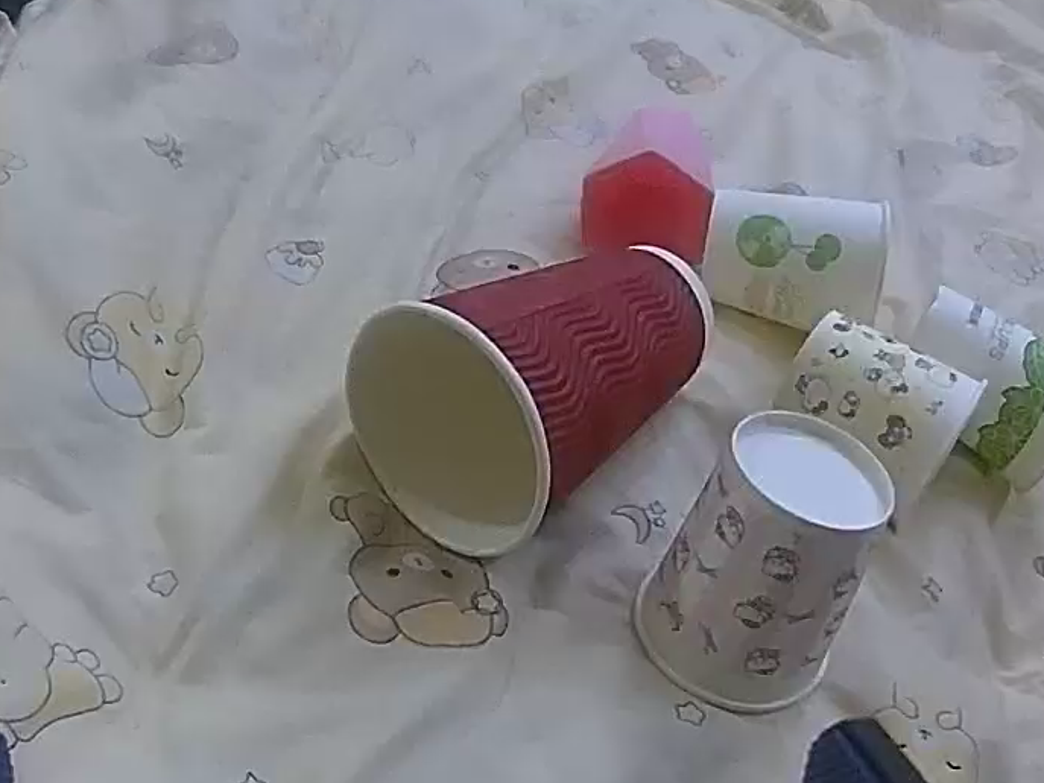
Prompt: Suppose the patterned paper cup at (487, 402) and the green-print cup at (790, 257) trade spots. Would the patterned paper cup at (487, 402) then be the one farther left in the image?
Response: no

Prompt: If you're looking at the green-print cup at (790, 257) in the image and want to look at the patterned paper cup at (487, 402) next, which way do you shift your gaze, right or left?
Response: left

